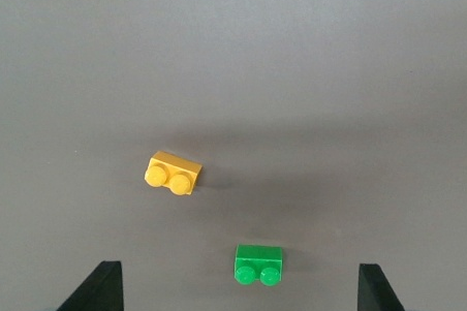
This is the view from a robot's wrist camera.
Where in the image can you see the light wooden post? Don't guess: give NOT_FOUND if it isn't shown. NOT_FOUND
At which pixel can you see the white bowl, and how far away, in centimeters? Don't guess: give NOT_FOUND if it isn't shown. NOT_FOUND
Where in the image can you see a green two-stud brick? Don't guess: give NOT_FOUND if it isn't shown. <258, 265>
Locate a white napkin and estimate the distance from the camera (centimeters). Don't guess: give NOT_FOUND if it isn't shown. NOT_FOUND
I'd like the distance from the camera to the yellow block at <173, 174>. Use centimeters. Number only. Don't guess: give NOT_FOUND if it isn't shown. 50.1
